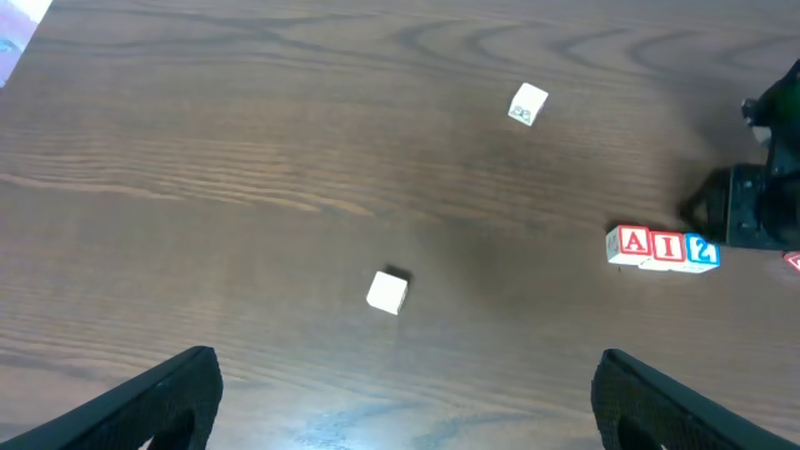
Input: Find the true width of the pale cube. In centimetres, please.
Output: approx. 3 cm
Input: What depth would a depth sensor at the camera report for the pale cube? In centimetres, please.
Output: approx. 45 cm
